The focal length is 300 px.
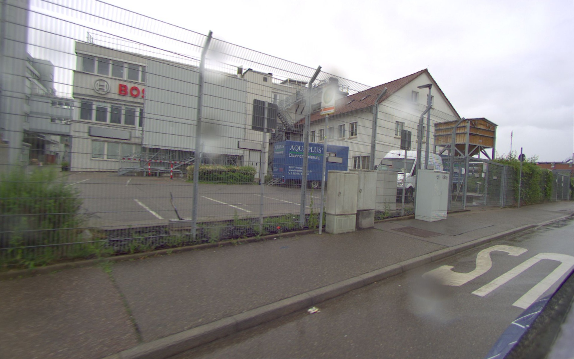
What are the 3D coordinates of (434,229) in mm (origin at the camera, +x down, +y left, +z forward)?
(1354, -3963, 7776)

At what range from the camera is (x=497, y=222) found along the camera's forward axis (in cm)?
949

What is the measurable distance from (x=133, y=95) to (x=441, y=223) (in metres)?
8.93

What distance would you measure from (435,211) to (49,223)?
9358 millimetres

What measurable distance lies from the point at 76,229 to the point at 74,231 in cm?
4

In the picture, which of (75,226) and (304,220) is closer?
(75,226)

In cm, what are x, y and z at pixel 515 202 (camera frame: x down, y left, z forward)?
(138, -1259, 1608)

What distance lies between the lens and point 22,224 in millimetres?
3796

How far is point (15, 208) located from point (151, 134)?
2221cm

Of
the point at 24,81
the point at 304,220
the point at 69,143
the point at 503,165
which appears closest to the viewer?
the point at 24,81

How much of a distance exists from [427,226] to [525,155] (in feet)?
40.1

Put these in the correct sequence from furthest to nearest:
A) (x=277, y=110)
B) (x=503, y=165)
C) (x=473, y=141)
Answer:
(x=473, y=141)
(x=503, y=165)
(x=277, y=110)

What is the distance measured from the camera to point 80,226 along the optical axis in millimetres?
4730

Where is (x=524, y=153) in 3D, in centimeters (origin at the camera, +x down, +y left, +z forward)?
(-119, -1293, 1591)

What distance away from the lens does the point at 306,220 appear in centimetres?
697

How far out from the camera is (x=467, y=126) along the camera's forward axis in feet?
61.3

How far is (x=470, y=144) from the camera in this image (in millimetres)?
18403

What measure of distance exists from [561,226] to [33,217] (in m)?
14.0

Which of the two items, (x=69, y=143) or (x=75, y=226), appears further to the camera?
(x=69, y=143)

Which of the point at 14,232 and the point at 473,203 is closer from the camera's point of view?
the point at 14,232

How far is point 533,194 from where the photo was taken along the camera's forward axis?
1812cm

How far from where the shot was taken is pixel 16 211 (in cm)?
387

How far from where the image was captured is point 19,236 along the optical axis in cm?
378
